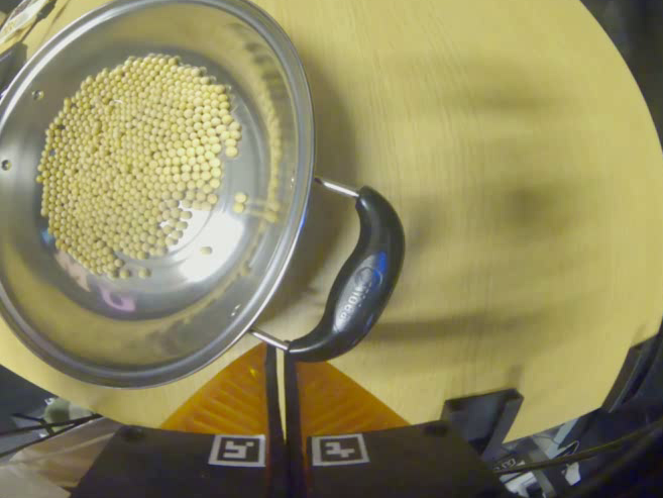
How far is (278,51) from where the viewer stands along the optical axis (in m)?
0.129

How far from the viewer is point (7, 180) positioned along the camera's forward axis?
165 mm

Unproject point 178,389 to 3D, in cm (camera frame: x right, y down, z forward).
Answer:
(-11.2, 12.9, 21.2)

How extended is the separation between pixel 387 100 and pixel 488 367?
0.213 metres

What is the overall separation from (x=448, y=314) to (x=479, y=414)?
96 millimetres

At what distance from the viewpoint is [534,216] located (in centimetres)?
18.4

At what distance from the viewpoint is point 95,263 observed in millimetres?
195

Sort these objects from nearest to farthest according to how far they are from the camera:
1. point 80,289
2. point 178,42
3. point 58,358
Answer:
point 58,358 < point 178,42 < point 80,289

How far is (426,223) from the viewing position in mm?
191

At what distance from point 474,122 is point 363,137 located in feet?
0.257

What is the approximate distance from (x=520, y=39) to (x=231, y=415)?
328 mm

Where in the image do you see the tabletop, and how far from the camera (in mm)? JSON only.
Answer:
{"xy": [495, 121], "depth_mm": 185}

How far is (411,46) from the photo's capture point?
18.8cm

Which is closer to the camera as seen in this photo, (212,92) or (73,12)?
(212,92)

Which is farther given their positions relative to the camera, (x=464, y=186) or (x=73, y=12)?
(x=73, y=12)

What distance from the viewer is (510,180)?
185 mm

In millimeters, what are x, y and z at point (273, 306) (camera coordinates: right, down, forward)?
(-35, 42, 200)

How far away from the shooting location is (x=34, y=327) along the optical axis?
0.154 m
